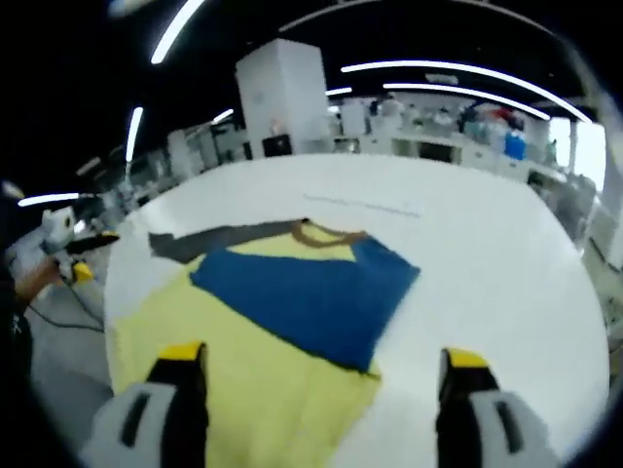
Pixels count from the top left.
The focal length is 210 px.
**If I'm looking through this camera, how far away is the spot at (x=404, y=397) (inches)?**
Its depth is about 5 in.

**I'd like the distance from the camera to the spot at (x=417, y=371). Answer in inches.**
It's roughly 6 in from the lens.

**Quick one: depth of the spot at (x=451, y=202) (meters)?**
0.41 m or so.

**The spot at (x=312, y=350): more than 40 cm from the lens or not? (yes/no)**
No

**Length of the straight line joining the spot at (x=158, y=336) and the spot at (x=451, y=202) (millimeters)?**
roughly 620 mm

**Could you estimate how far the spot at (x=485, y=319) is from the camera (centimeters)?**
I'd say 16 cm.

